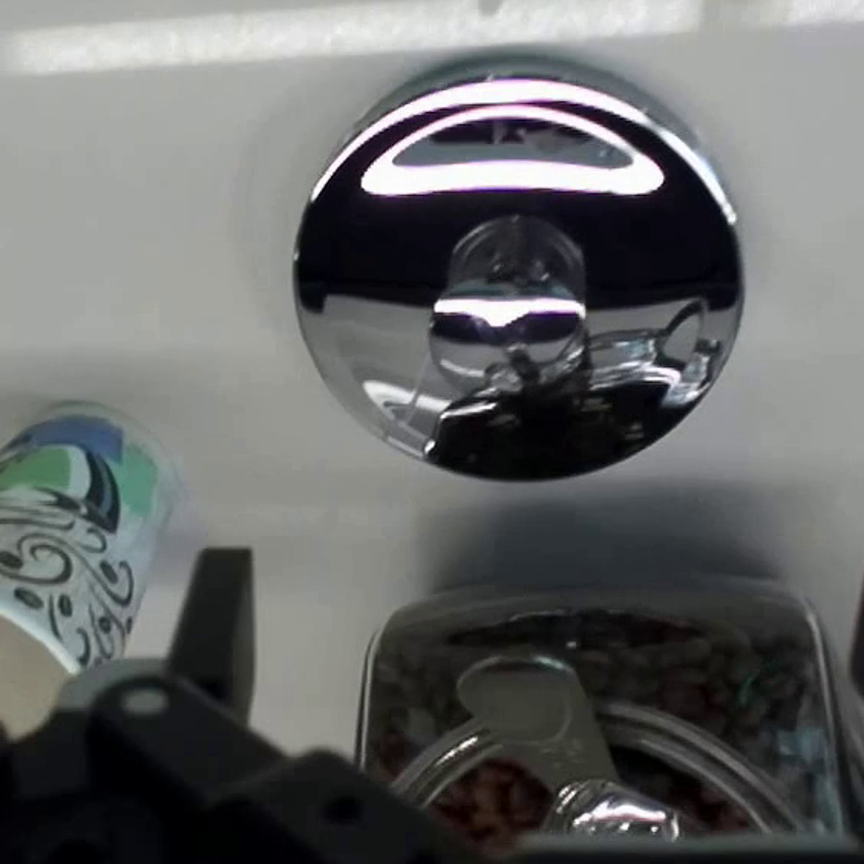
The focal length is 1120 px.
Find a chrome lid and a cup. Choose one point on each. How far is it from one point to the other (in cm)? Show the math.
Chrome lid: at (518, 242), depth ≈ 31.5 cm
Cup: at (42, 538), depth ≈ 32.6 cm
Offset in the image plane ≈ 16.0 cm
Depth offset = 32.6 − 31.5 = 1.1 cm
Total distance = √(offset in the image plane² + depth offset²) = √(16.0² + 1.1²) = 16.0 cm
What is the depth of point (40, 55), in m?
0.327
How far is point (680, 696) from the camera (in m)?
0.283
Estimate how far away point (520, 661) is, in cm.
30.7
